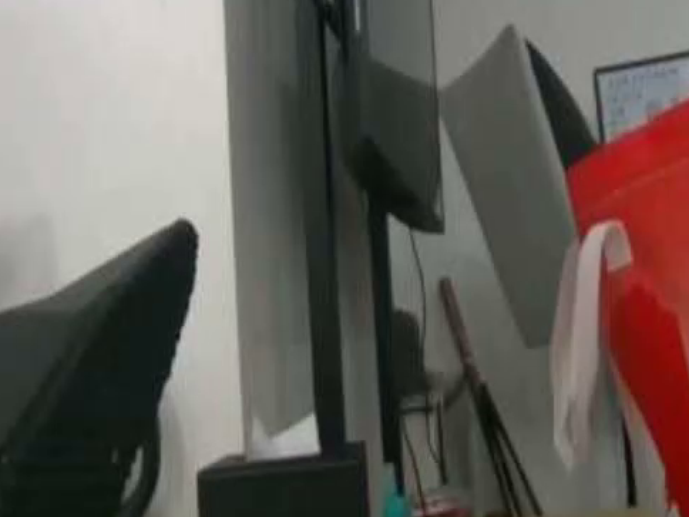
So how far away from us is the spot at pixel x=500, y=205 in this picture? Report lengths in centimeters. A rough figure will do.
200

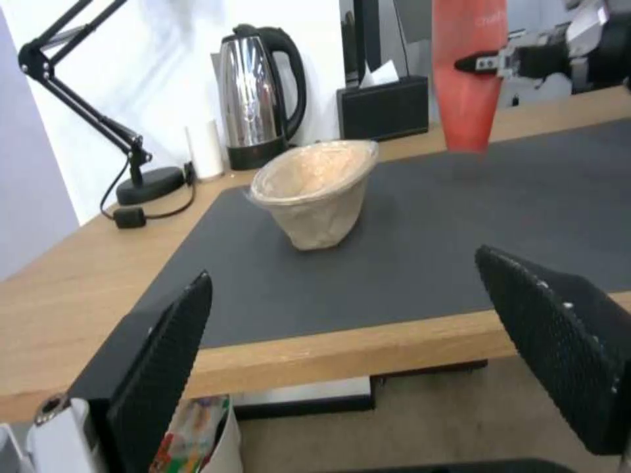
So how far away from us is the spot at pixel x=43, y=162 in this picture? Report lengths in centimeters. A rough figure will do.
88

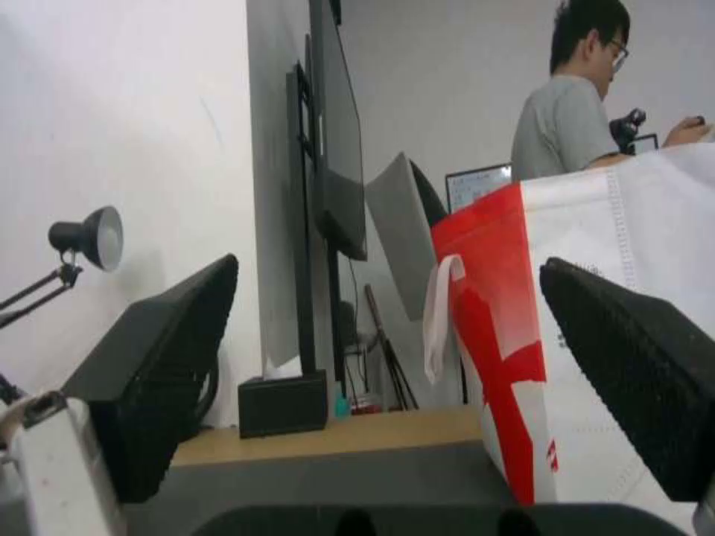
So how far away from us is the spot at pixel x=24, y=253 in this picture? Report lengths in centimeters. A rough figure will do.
105

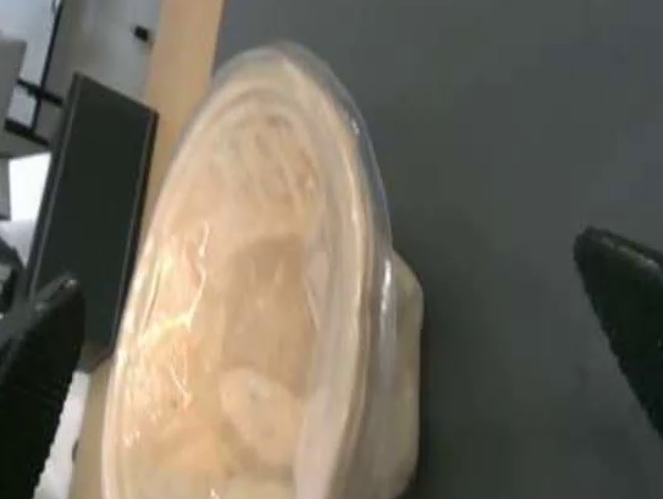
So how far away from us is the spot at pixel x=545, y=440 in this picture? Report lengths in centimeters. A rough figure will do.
16

